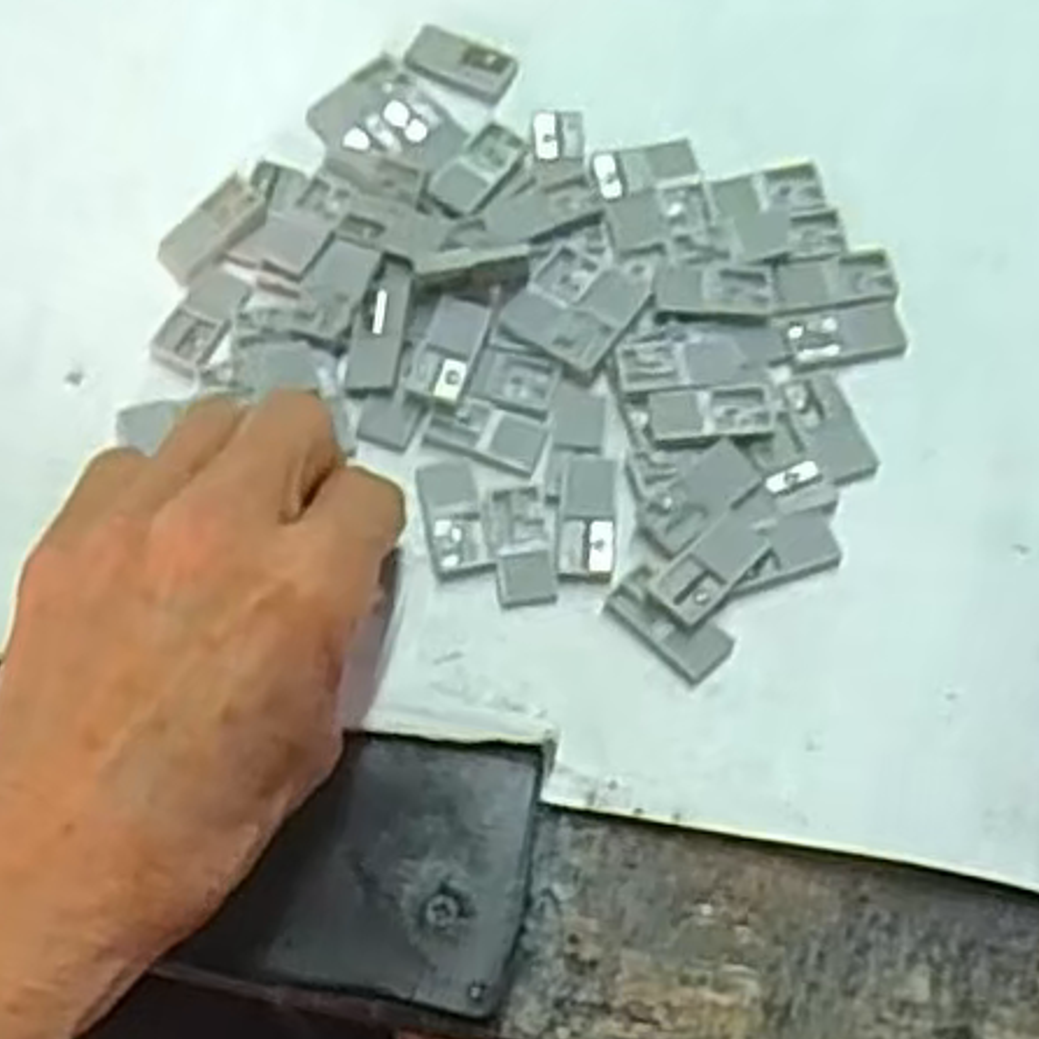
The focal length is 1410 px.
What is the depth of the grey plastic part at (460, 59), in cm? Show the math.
Endpoints: (409, 43), (512, 82)
Real size: about 2.9 cm
Size in the image = sqrt((512 - 409)^2 + (82 - 43)^2) = 110 px
Distance = focal length * real size / size in the image = 1410 * 2.9 / 110 = 37.2 cm
